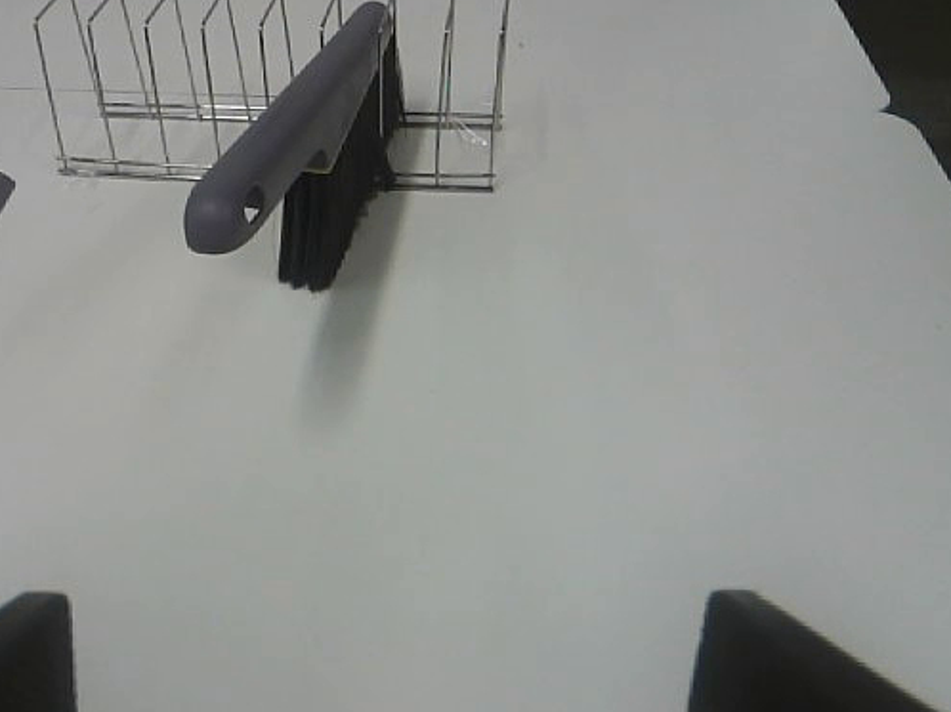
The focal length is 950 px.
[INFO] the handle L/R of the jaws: Left
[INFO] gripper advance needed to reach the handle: 381 mm
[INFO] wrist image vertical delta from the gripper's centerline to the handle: 31 mm up
